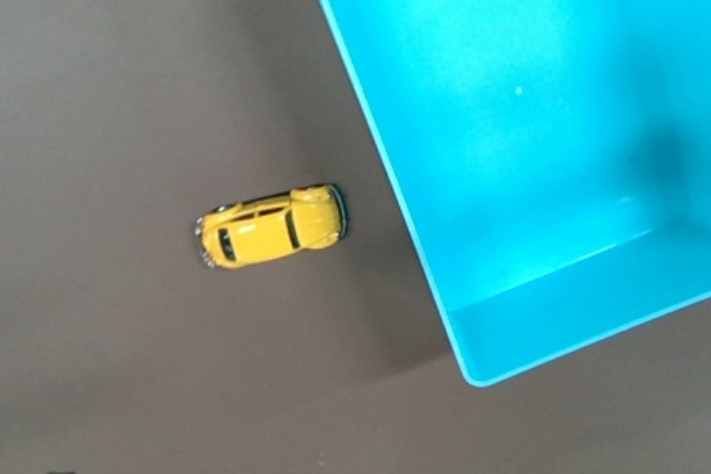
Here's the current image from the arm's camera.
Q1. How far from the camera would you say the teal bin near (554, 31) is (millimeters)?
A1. 466

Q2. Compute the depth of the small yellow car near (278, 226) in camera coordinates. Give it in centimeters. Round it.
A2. 47

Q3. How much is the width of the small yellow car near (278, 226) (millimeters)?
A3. 44

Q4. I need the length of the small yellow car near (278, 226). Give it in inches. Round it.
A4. 4

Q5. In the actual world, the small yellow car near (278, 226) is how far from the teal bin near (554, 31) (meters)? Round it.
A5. 0.25

